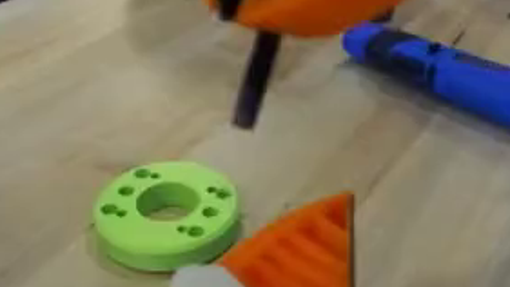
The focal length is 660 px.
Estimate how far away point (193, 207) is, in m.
0.429
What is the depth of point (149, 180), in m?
0.425
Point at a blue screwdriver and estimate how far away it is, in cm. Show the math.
Position in the image: (476, 84)
Edge pixels: (454, 103), (471, 55)
Span in the image = √((471 − 454)² + (103 − 55)²) = 51 px
Physical span ≈ 4.2 cm
Depth = focal length × physical span / span in the image = 660 × 4.2 / 51 = 54.4 cm
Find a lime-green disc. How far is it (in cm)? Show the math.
Position in the image: (166, 213)
Edge pixels: (95, 228), (238, 204)
Span in the image = √((238 − 95)² + (228 − 204)²) = 145 px
Physical span ≈ 8.5 cm
Depth = focal length × physical span / span in the image = 660 × 8.5 / 145 = 38.7 cm
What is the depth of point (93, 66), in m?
0.579
